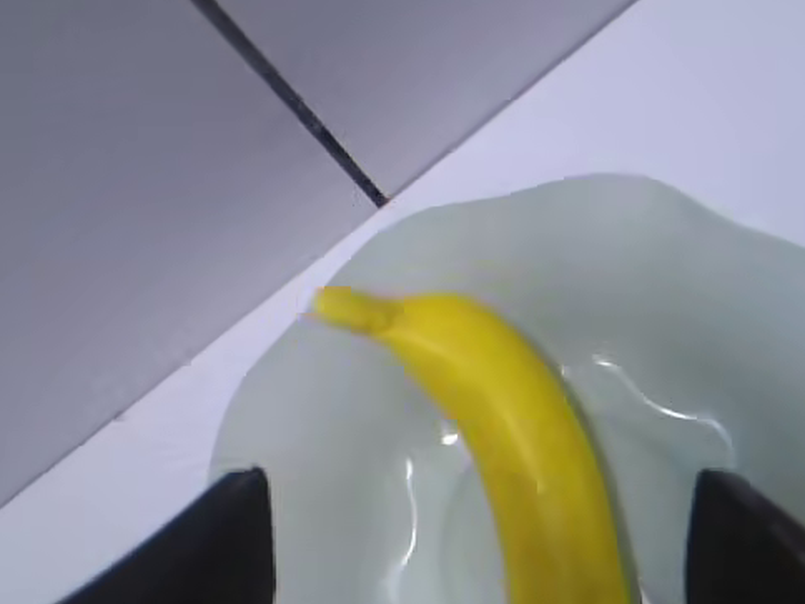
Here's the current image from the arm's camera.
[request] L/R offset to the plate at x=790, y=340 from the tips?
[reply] Right by 0.089 meters.
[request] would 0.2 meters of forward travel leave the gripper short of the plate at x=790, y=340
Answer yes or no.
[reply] No.
